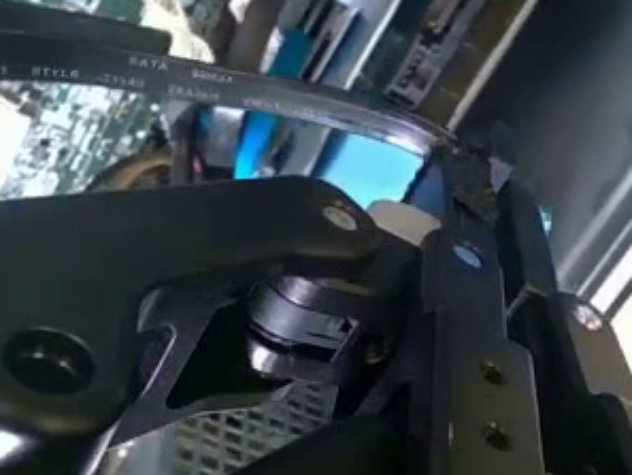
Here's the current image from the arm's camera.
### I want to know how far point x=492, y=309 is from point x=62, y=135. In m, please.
around 0.236 m

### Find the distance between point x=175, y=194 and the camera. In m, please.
around 0.101 m

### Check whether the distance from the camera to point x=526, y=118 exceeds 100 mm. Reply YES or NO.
YES

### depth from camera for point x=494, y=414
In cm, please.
around 8.4 cm

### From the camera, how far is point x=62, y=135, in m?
around 0.309 m

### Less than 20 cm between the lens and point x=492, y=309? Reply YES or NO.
YES

